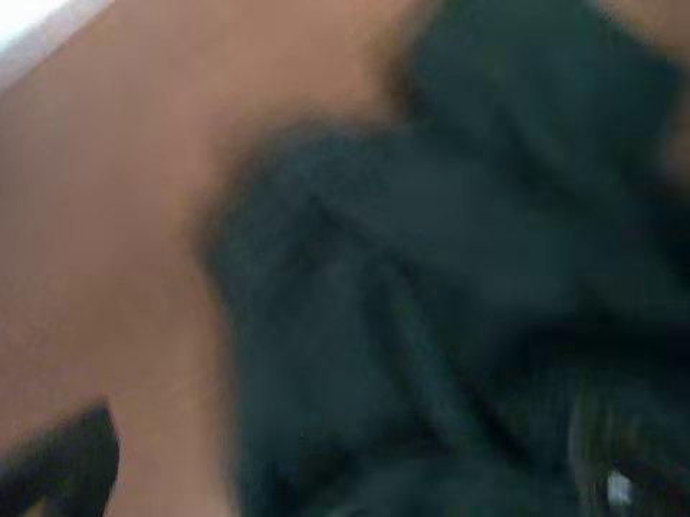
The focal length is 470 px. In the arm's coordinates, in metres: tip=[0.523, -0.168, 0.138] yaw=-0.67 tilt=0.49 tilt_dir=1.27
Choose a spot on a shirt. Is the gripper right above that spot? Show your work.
Shirt: pixel (462, 287)
Going straight down, the gripper lands at: (397, 325)
Offset right in the picture ≈ 0.031 m
Offset up in the picture ≈ 0.020 m
Picture right, in the arm's axes = (cos(yaw), sin(yaw)) = (cos(-0.67), sin(-0.67)) = (0.784, -0.621)
Picture up, in the arm's axes = (-sin(yaw), cos(yaw)) = (0.621, 0.784)
Move = offset right × picture right + offset up × picture up = 0.031 × (0.784, -0.621) + 0.020 × (0.621, 0.784) = (0.037, -0.004) m
Target = tip + move = (0.523, -0.168) + (0.037, -0.004) = (0.560, -0.172) m
Length of the move = √(0.037² + (-0.004)²) = 0.037 m
Lined up (within 0.02 m)? 0.037 ≥ 0.02, so no
